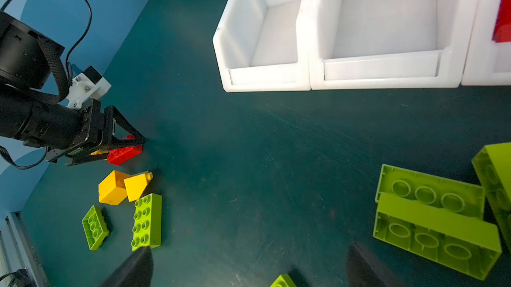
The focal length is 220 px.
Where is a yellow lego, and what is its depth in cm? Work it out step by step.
Pixel: (112, 193)
Edges: (110, 204), (116, 170)
Size in the image = √((116 - 110)² + (204 - 170)²) = 35 px
Physical size ≈ 5.3 cm
Depth = focal length · physical size / size in the image = 220 · 5.3 / 35 = 33.3 cm
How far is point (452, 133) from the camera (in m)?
0.194
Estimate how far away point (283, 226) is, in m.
0.231
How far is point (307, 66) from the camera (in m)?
0.238
